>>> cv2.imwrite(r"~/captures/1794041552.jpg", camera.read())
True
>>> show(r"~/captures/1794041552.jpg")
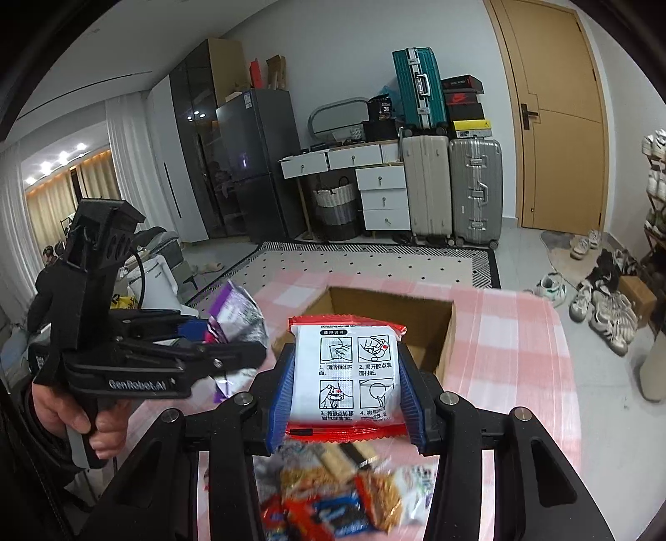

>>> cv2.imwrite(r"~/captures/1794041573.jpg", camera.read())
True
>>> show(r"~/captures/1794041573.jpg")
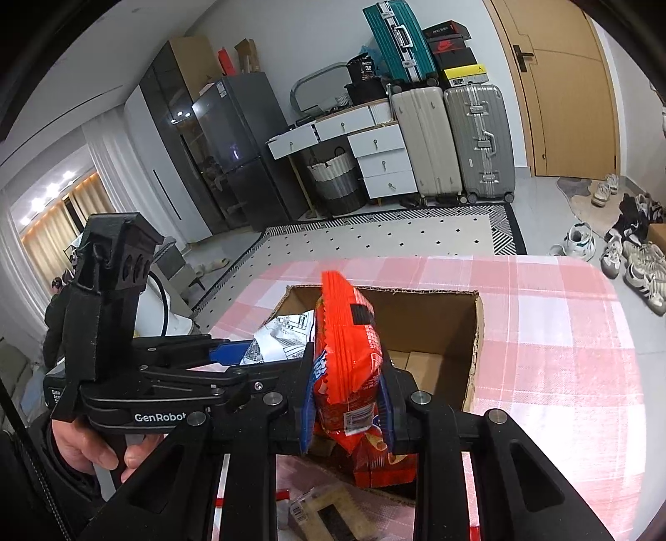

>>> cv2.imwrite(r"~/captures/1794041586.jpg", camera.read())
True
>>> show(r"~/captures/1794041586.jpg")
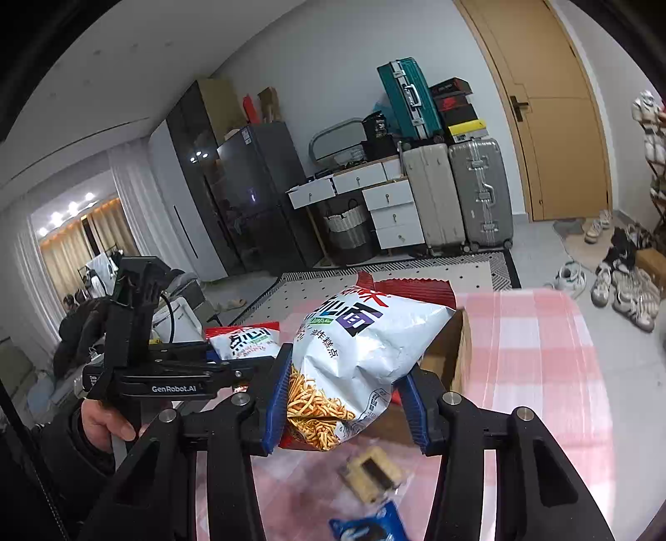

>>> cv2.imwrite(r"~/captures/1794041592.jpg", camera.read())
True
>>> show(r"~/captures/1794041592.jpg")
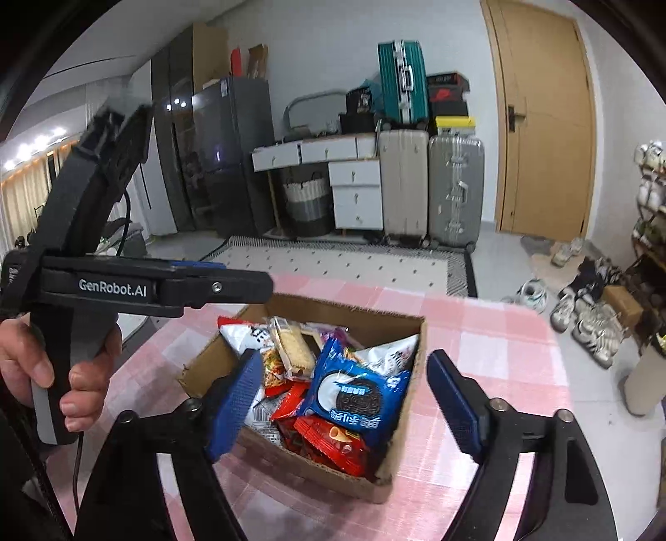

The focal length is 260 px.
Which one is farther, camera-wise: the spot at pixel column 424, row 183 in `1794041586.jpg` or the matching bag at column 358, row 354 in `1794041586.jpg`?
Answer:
spot at pixel column 424, row 183 in `1794041586.jpg`
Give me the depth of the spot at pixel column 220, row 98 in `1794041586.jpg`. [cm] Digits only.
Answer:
180
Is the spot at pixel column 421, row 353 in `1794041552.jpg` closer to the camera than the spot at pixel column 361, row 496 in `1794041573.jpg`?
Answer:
No.
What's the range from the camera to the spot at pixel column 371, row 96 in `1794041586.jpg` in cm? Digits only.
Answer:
160
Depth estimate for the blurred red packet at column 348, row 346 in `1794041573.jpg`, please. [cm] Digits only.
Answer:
10
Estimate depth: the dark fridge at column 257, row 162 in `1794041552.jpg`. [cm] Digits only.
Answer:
181
